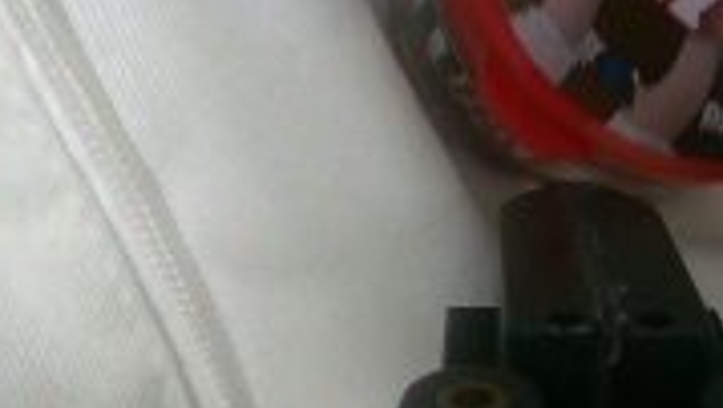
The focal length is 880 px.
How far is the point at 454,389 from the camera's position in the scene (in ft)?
0.24

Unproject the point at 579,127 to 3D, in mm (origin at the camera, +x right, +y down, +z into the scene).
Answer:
(24, -9, 96)

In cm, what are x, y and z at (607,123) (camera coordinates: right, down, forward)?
(2.8, -0.9, 9.5)

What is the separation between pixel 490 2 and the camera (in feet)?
0.31

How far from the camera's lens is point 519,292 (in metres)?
0.08

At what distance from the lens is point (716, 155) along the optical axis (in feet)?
0.31

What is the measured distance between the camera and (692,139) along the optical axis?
9.5 centimetres

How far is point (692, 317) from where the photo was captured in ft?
0.24

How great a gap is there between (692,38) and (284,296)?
66 mm

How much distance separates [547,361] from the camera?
0.249 ft

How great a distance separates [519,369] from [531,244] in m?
0.02

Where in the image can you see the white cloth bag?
(131, 143)

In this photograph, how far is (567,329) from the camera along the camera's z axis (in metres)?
0.08
